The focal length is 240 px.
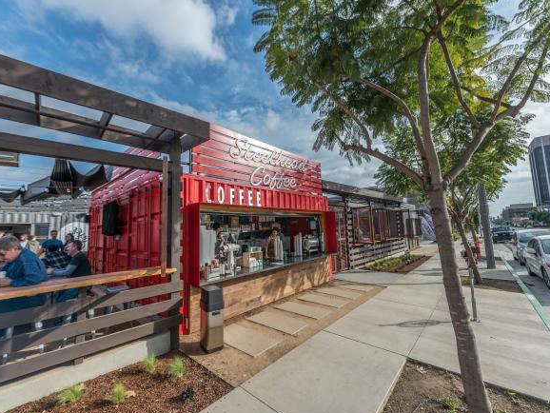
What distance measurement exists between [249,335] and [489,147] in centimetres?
724

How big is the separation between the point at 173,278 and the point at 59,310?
146 cm

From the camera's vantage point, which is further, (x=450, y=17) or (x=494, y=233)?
(x=494, y=233)

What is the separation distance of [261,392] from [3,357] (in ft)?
10.9

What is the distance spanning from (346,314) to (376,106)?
4384mm

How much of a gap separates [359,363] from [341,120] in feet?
12.7

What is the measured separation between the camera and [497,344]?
4.01 m

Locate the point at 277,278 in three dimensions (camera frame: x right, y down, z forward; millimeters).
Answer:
(58, 1974, 6624)

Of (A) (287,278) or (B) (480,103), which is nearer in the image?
(B) (480,103)

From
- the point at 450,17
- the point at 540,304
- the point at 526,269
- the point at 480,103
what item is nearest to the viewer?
the point at 450,17

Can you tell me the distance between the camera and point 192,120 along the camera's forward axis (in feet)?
13.2

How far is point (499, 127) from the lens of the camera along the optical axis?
5364 millimetres

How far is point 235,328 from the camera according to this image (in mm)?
4841

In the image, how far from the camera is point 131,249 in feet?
19.7

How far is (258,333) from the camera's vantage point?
15.1 ft

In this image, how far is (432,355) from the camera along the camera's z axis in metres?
3.68

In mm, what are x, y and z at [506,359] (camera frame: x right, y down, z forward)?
(3381, 2229, 3574)

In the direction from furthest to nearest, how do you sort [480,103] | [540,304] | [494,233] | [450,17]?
[494,233], [540,304], [480,103], [450,17]

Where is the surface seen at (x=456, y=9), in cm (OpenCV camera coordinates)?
(223, -244, 296)

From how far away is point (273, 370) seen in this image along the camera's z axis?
11.1 feet

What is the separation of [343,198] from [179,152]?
8.30 metres

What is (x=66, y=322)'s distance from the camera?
398 centimetres
